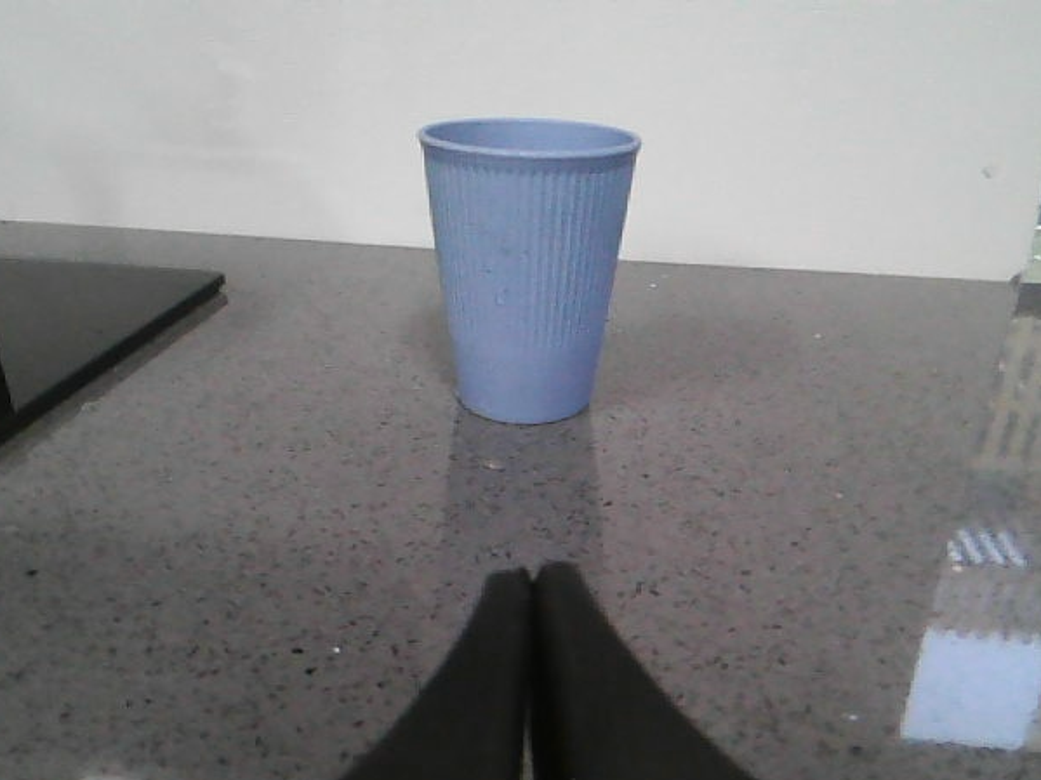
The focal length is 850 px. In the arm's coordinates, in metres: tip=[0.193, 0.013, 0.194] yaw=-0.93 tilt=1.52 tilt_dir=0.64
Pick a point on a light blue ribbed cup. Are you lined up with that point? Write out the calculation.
Light blue ribbed cup: at (527, 191)
Where the gripper would land if lowered vertically: below the image
Error right in the image ≈ -0.001 m
Error up in the image ≈ 0.194 m
Image right, in the arm's axes = (cos(yaw), sin(yaw)) = (cos(-0.93), sin(-0.93)) = (0.598, -0.802)
Image up, in the arm's axes = (-sin(yaw), cos(yaw)) = (0.802, 0.598)
Move = error right × image right + error up × image up = -0.001 × (0.598, -0.802) + 0.194 × (0.802, 0.598) = (0.155, 0.117) m
Goal = tip + move = (0.193, 0.013) + (0.155, 0.117) = (0.348, 0.130) m
Length of the move = √(0.155² + 0.117²) = 0.194 m
Lined up (within 0.02 m)? 0.194 ≥ 0.02, so no
